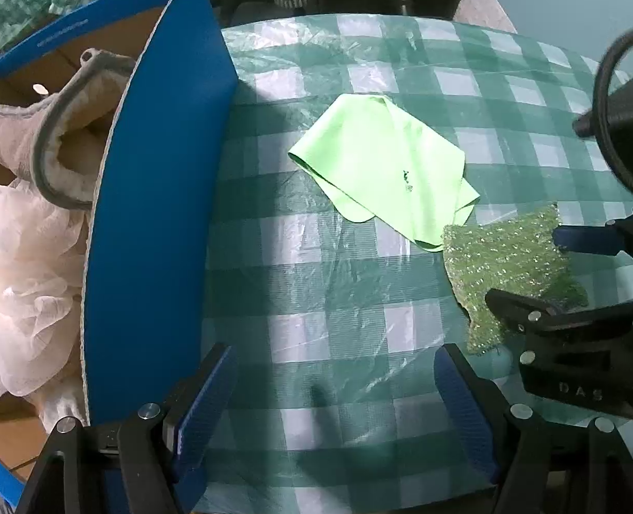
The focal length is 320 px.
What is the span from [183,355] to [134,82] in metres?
0.14

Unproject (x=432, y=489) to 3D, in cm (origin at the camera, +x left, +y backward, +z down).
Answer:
(-7.6, -16.2, 15.8)

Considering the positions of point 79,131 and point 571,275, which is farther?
point 571,275

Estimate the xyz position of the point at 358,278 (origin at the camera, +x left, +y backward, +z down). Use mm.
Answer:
(-25, -185, 13)

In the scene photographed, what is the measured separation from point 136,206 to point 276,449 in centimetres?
16.1

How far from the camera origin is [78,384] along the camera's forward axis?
6.34 inches

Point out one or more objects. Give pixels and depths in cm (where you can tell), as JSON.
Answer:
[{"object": "folded cloth", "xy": [382, 167], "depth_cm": 19.0}, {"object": "slipper", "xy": [62, 141]}, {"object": "blue box", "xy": [155, 224], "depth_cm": 12.5}, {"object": "table", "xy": [336, 276], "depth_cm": 18.6}, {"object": "mesh puff", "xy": [5, 286]}]

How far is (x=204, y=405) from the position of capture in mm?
81

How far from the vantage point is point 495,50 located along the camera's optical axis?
0.20 metres

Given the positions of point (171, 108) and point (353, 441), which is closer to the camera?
point (171, 108)

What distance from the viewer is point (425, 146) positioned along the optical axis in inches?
7.41

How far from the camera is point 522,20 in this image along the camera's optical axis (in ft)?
1.60

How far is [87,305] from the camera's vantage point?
0.262 feet

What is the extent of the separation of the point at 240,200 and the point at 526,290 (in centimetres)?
18.9

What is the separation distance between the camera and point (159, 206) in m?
0.13

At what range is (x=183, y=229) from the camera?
156mm

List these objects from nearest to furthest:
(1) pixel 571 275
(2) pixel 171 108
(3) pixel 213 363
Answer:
1. (3) pixel 213 363
2. (2) pixel 171 108
3. (1) pixel 571 275

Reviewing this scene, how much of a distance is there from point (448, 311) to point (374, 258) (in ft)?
0.19
